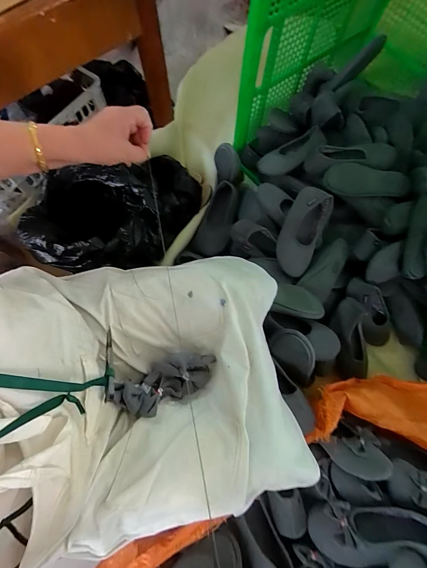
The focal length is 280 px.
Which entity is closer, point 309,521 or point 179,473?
point 179,473

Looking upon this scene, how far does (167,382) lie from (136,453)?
9.9cm

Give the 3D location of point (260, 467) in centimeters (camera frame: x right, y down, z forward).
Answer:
(6.3, 24.4, 37.6)

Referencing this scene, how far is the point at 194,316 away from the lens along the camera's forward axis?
0.425 metres

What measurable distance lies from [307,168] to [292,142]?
10.9cm

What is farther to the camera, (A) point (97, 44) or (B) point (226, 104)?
(B) point (226, 104)

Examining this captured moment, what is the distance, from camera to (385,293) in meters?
0.794

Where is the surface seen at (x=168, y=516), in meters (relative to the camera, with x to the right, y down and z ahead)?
(-0.059, 0.304, 0.370)

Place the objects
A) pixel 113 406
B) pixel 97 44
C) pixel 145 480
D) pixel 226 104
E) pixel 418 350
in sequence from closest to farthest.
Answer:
pixel 145 480, pixel 113 406, pixel 97 44, pixel 418 350, pixel 226 104

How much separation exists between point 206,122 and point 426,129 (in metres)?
0.766

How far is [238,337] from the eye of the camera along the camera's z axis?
41.9 cm

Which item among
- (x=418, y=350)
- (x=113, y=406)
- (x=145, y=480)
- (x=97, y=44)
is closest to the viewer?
(x=145, y=480)

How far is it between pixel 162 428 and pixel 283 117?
3.196ft

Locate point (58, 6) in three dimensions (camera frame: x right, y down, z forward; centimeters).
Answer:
(-24.4, -43.9, 44.7)

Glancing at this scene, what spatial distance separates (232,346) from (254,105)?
29.94 inches

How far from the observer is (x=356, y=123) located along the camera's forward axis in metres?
0.893

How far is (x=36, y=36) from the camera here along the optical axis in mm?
452

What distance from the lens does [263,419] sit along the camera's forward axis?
0.385 meters

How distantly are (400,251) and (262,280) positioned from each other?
48.0cm

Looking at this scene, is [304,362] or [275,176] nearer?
[304,362]

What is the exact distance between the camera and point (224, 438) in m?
0.372

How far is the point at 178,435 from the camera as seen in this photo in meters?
0.384

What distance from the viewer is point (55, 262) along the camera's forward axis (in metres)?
0.577
